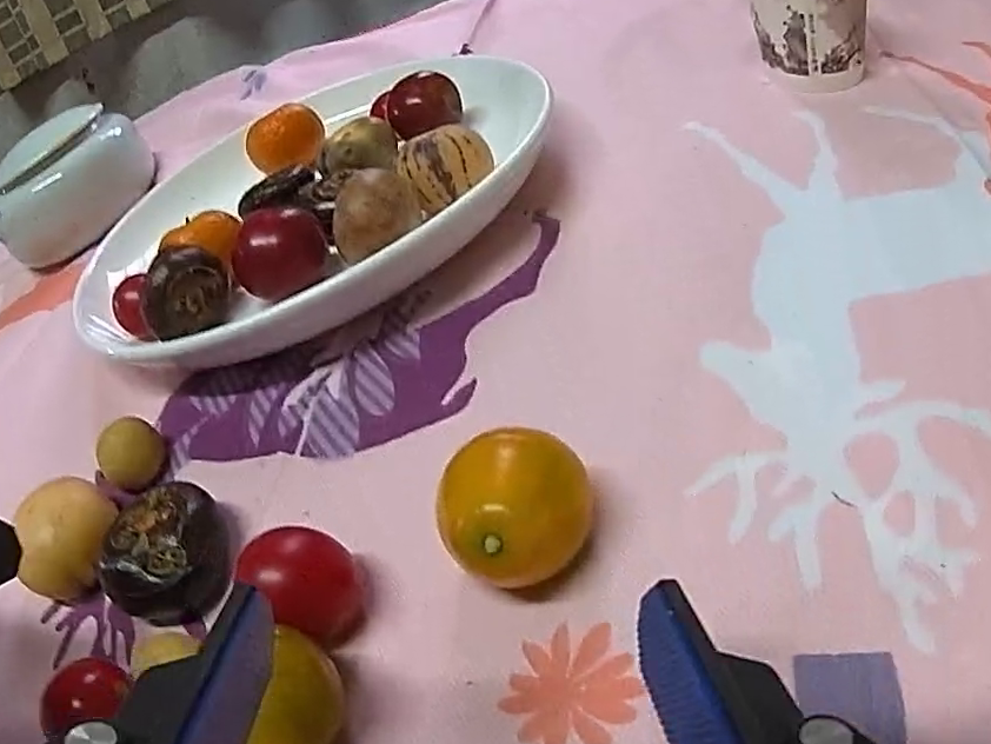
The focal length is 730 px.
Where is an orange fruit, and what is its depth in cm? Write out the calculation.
Pixel: (513, 505)
Edge pixels: (516, 426), (516, 590)
Span in the image = 590 - 426 = 164 px
True span: about 3.8 cm
Distance from the camera = focal length * true span / span in the image = 730 * 3.8 / 164 = 16.9 cm
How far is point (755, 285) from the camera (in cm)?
21.9
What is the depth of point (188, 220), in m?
0.314
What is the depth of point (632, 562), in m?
0.171
